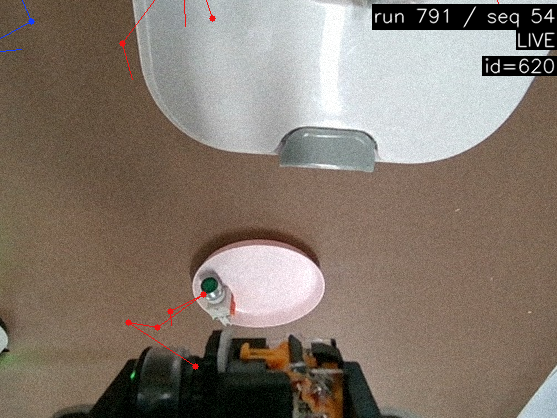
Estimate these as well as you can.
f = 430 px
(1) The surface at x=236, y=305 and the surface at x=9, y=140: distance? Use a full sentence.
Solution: As the crow flies, the surface at x=236, y=305 to the surface at x=9, y=140 is 0.349 m.
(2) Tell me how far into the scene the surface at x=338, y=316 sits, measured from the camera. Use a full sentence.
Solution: The depth at the surface at x=338, y=316 is 0.667 m.
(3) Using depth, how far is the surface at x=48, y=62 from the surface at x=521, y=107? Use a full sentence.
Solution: The surface at x=48, y=62 and the surface at x=521, y=107 sit about 0.458 m from each other.
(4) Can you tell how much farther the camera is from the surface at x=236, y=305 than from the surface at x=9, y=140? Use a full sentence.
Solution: The camera's distance to the surface at x=236, y=305 is greater than its distance to the surface at x=9, y=140 by 0.175 m.
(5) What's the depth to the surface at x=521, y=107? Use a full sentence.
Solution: Looking through the camera, the surface at x=521, y=107 is about 0.444 m away.
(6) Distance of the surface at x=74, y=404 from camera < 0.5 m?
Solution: no
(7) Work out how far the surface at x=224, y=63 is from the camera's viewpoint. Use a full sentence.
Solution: From the lens, the surface at x=224, y=63 is about 0.245 m away.
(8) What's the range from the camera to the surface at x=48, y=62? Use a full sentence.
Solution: The distance between the camera and the surface at x=48, y=62 comes out to 0.392 m.
